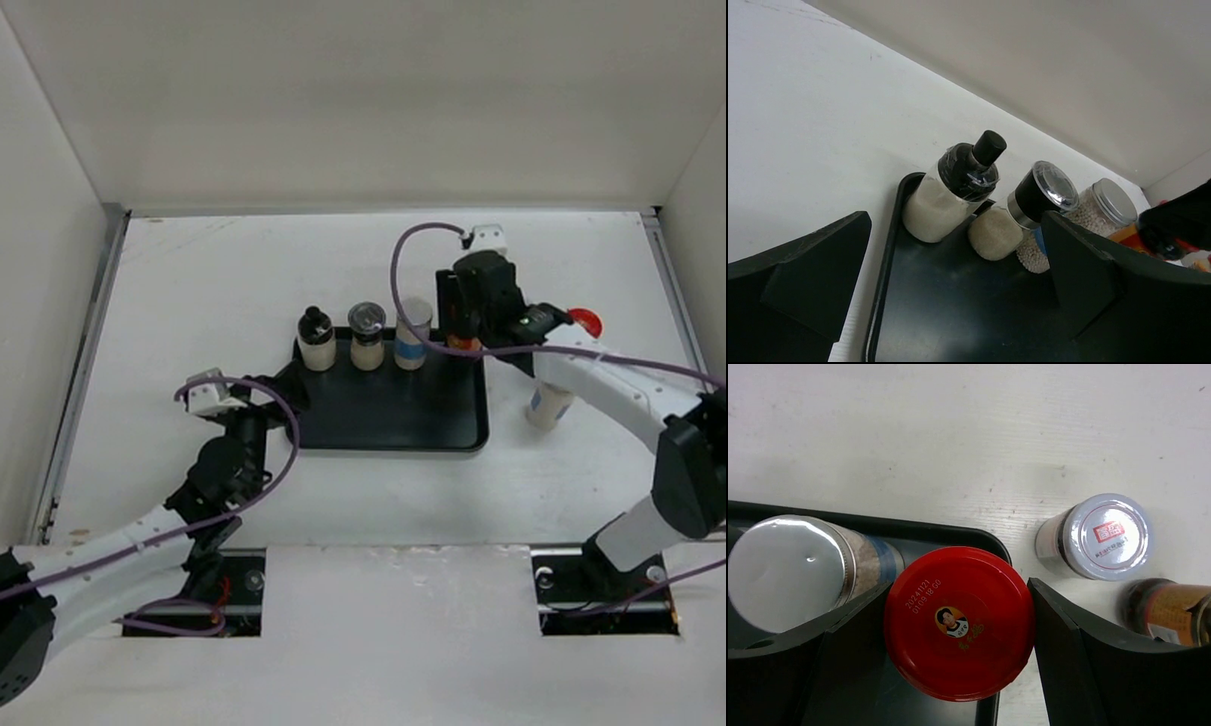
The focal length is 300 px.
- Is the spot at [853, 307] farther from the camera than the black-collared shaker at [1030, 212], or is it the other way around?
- Farther: the black-collared shaker at [1030, 212]
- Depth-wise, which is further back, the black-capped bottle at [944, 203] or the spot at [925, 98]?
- The spot at [925, 98].
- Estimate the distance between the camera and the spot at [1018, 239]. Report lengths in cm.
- 33.8 centimeters or so.
